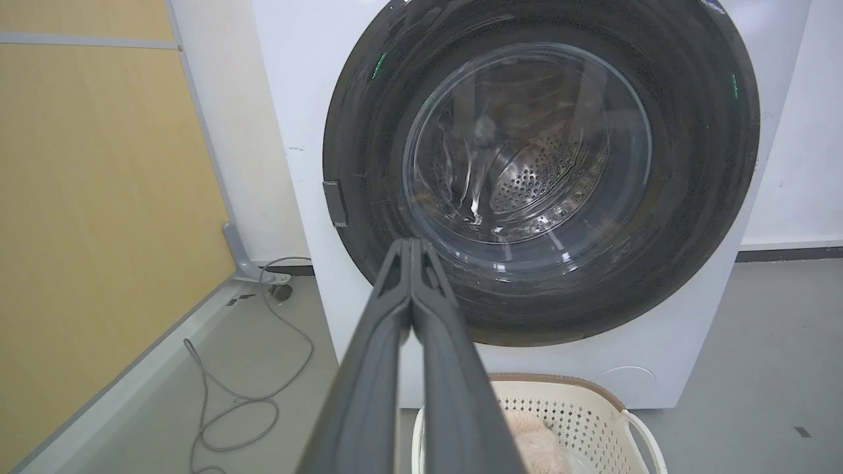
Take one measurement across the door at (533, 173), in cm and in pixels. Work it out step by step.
Physical span ≈ 48.1 cm
Opposite edges: (323, 173), (751, 173)
Apparent span = 751 - 323 = 428 px
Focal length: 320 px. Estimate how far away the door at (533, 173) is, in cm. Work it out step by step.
Depth = focal length × physical span / apparent span = 320 × 48.1 / 428 = 36.0 cm
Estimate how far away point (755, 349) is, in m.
0.670
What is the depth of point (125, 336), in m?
0.728
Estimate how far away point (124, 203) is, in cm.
73.0
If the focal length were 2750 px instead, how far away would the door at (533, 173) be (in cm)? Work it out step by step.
Depth = focal length × physical span / apparent span = 2750 × 48.1 / 428 = 309.1 cm
